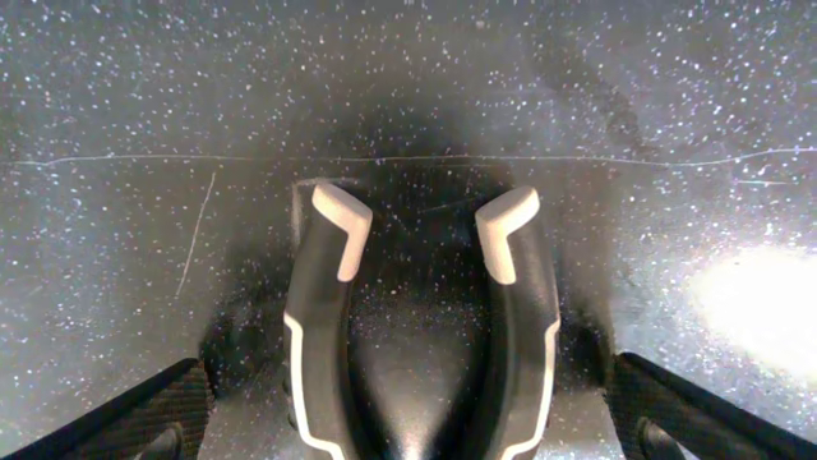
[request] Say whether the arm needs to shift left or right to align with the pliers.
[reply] right
